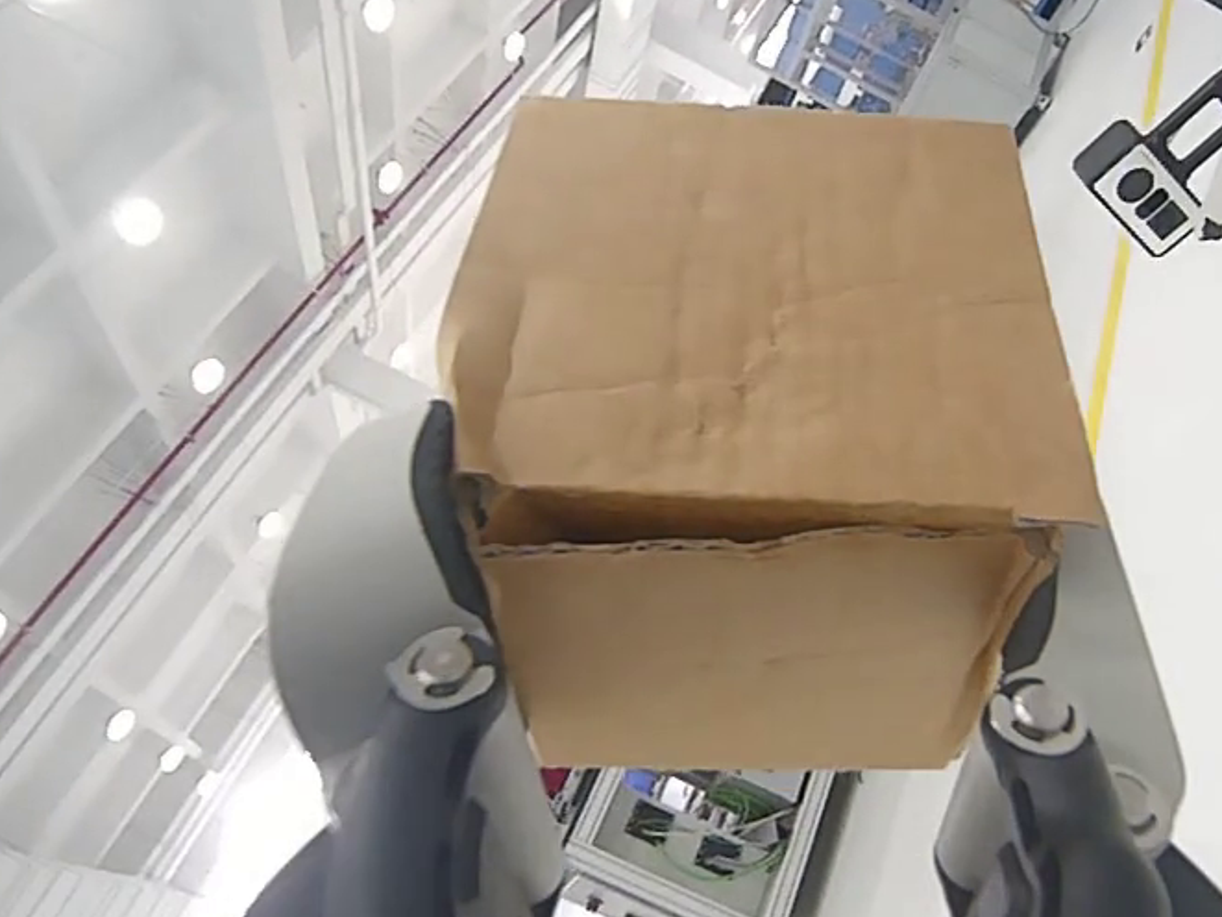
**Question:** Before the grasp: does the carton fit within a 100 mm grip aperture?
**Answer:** Yes.

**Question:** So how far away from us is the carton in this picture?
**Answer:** The camera is 108 mm from the carton.

